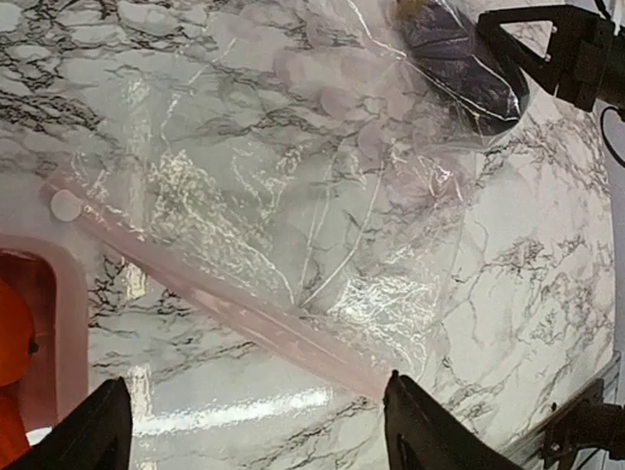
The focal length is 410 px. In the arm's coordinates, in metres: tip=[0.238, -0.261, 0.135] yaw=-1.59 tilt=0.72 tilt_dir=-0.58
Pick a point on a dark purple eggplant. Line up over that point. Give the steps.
Dark purple eggplant: at (483, 83)
Going straight down, the gripper lands at: (158, 327)
Gap right in the picture ≈ 0.225 m
Gap up in the picture ≈ 0.159 m
Picture right, in the arm's axes = (cos(yaw), sin(yaw)) = (cos(-1.59), sin(-1.59)) = (-0.019, -1.000)
Picture up, in the arm's axes = (-sin(yaw), cos(yaw)) = (1.000, -0.019)
Move = gap right × picture right + gap up × picture up = 0.225 × (-0.019, -1.000) + 0.159 × (1.000, -0.019) = (0.155, -0.228) m
New position = tip + move = (0.238, -0.261) + (0.155, -0.228) = (0.393, -0.489) m
Length of the move = √(0.155² + (-0.228)²) = 0.276 m
Already lined up (within 0.02 m)? 0.276 ≥ 0.02, so no
